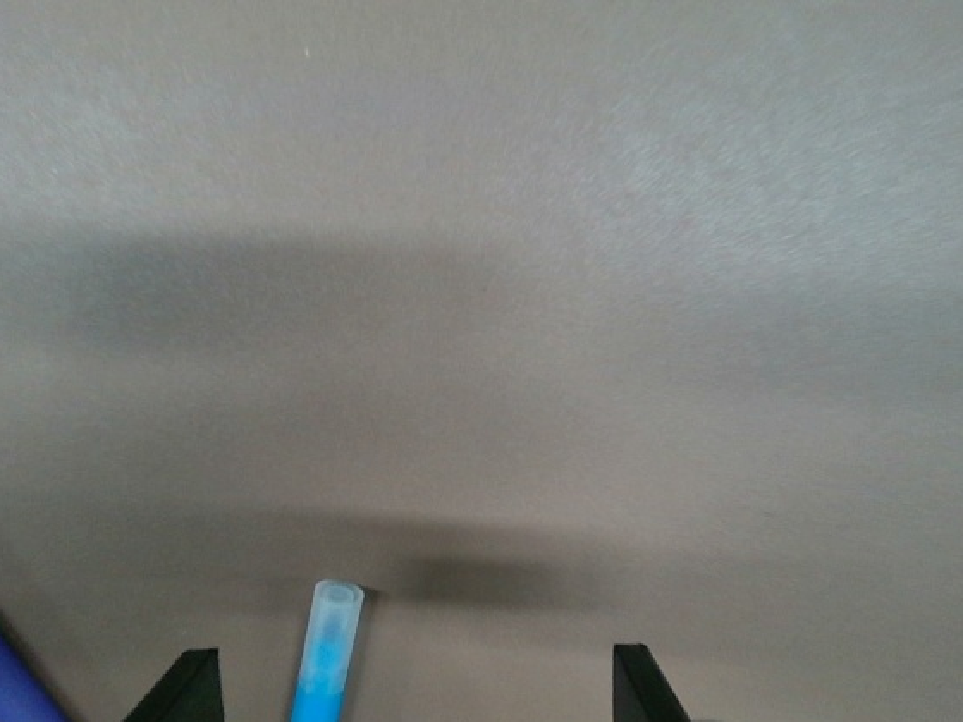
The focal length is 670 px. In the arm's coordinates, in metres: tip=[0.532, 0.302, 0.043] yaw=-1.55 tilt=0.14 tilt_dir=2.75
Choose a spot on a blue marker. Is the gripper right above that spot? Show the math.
Blue marker: pixel (337, 600)
Where the gripper would land: (433, 566)
Offset right in the picture ~ -0.030 m
Offset up in the picture ~ -0.009 m
Picture right, in the arm's axes = (cos(yaw), sin(yaw)) = (cos(-1.55), sin(-1.55)) = (0.021, -1.000)
Picture up, in the arm's axes = (-sin(yaw), cos(yaw)) = (1.000, 0.021)
Move = offset right * picture right + offset up * picture up = -0.030 * (0.021, -1.000) + (-0.009) * (1.000, 0.021) = (-0.010, 0.030) m
Target = tip + move = (0.532, 0.302) + (-0.010, 0.030) = (0.522, 0.332) m
Length of the move = sqrt((-0.010)**2 + 0.030**2) = 0.032 m
Lined up (within 0.02 m)? 0.032 >= 0.02, so no
